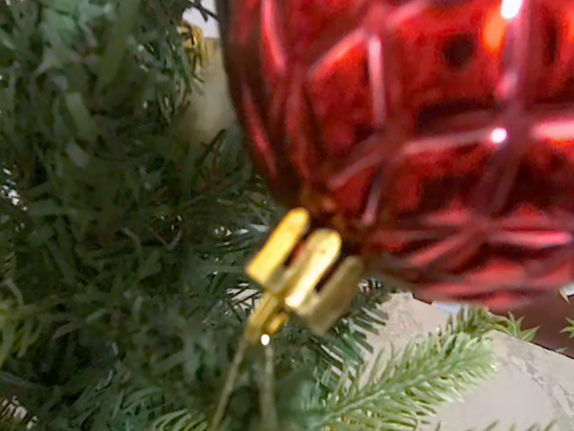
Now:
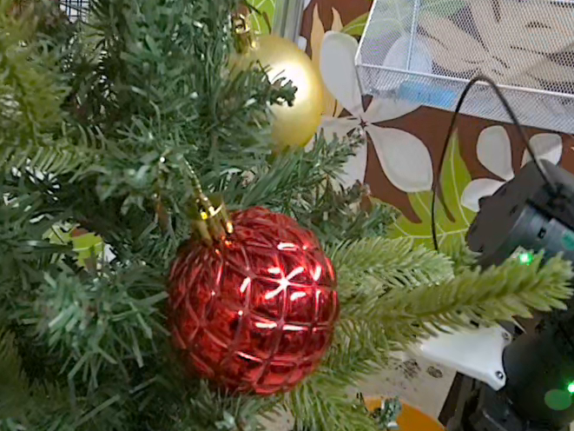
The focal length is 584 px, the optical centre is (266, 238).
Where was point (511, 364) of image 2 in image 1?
hidden
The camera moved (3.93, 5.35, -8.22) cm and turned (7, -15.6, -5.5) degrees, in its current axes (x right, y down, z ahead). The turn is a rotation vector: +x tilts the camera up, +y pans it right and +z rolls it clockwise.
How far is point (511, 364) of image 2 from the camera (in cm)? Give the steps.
In image 1: hidden, so can't triangulate
Depth ~ 37.5 cm
